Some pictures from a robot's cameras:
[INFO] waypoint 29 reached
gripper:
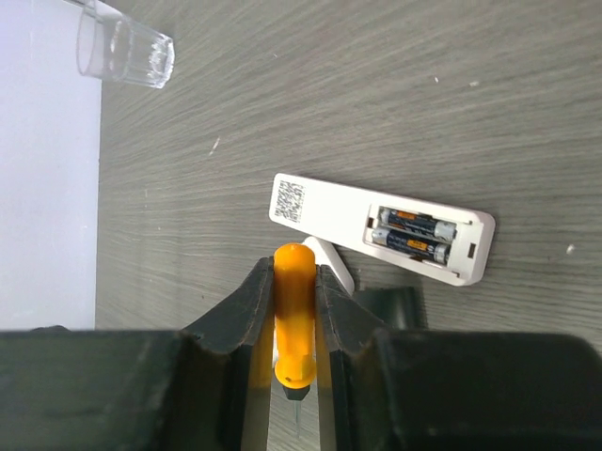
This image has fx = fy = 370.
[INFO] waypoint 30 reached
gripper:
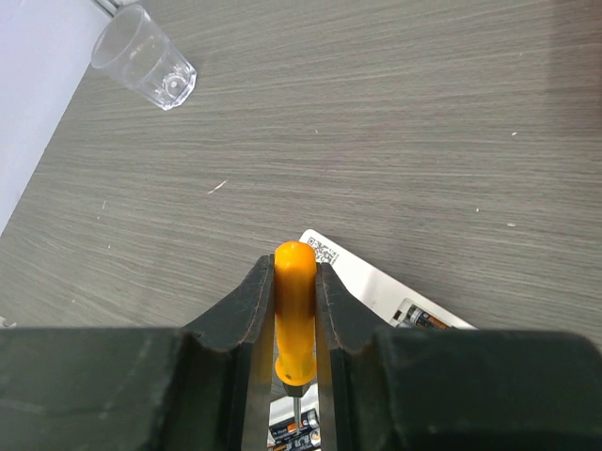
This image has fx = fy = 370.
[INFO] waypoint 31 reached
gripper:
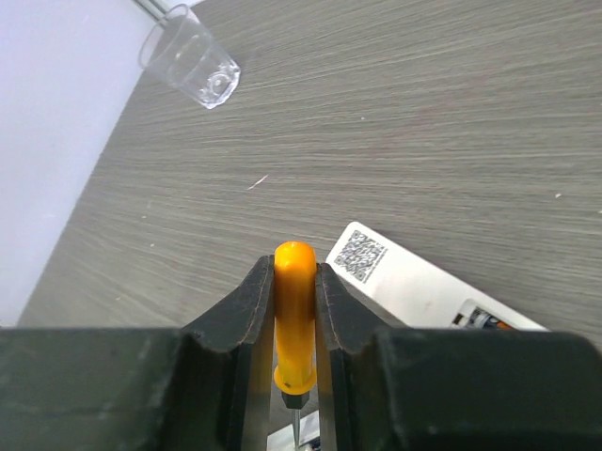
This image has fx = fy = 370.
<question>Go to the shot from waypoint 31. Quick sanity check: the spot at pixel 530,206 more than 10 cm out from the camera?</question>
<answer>yes</answer>
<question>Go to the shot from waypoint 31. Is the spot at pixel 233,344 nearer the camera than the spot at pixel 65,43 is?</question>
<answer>yes</answer>
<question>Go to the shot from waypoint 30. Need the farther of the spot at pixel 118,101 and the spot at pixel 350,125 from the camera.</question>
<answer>the spot at pixel 118,101</answer>
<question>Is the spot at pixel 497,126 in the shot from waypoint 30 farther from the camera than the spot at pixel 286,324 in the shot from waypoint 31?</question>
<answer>yes</answer>
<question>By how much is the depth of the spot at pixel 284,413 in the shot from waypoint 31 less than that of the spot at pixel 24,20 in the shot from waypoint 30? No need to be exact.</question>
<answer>36 cm</answer>
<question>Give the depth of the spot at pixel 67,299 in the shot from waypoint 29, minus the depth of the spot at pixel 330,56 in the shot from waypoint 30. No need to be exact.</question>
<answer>35 cm</answer>
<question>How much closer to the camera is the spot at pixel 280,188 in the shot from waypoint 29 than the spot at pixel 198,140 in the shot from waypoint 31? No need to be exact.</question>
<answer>18 cm</answer>
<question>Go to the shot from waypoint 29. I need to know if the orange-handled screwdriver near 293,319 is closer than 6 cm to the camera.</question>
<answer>no</answer>
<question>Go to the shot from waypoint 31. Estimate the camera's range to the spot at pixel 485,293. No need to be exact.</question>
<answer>20 cm</answer>
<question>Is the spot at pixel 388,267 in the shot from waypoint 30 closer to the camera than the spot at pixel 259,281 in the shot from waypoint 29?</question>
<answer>no</answer>
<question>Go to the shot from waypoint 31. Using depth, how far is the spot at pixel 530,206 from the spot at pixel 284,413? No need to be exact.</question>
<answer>20 cm</answer>
